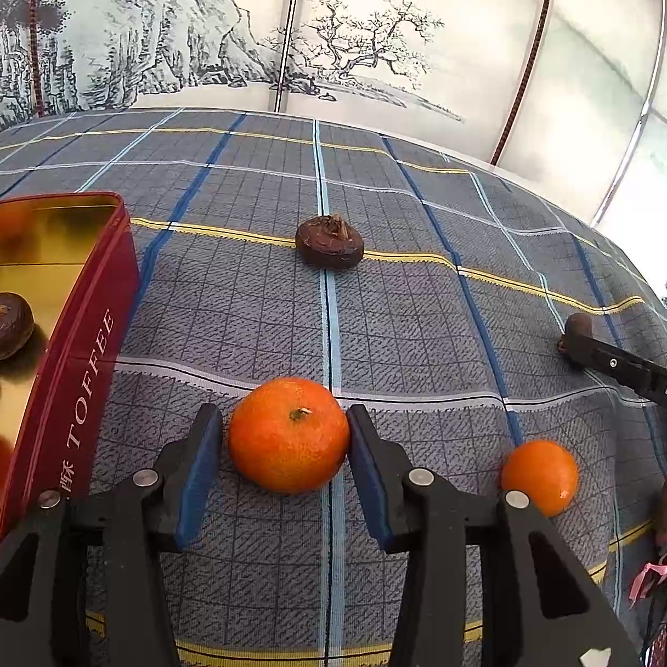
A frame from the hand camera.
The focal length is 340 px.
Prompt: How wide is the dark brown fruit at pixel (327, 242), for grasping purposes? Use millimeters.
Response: It measures about 40 mm.

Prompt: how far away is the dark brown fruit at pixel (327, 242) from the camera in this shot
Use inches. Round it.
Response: 7 in or so.

